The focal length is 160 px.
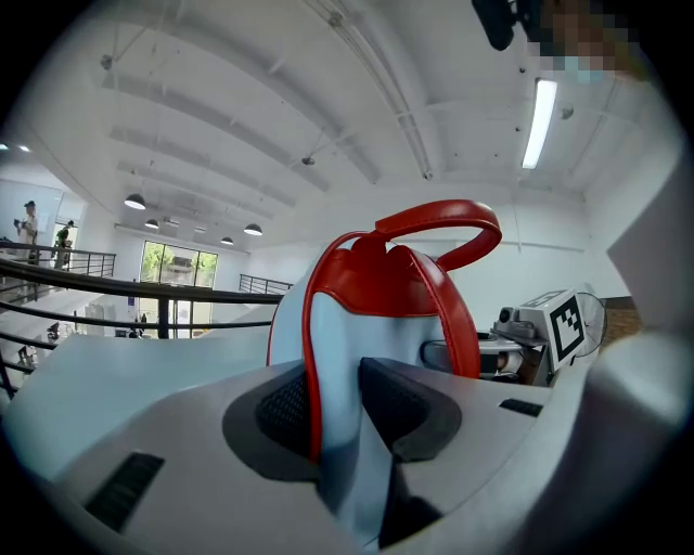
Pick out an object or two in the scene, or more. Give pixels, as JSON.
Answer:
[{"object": "backpack", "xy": [380, 315]}]

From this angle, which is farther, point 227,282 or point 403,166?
point 227,282

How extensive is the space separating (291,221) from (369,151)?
134.38 inches

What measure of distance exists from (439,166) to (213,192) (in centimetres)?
573.4

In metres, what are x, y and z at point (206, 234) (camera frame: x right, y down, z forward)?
(-5.515, -1.720, 5.259)

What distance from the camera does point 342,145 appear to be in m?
2.26

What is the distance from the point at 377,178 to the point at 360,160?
619mm

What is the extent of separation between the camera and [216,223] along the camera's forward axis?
17.684 feet

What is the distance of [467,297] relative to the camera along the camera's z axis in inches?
91.89

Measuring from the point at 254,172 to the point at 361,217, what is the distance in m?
2.87

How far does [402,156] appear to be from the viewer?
2.35 meters

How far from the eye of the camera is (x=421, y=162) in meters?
2.15

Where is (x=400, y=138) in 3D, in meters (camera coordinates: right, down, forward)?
(0.852, -2.144, 1.983)

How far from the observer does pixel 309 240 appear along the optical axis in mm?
4443

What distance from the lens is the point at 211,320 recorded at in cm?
632.3

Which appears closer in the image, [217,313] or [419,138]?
[419,138]

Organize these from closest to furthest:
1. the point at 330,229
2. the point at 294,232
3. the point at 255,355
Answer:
the point at 255,355 → the point at 330,229 → the point at 294,232

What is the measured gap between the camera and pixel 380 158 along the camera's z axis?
100.62 inches
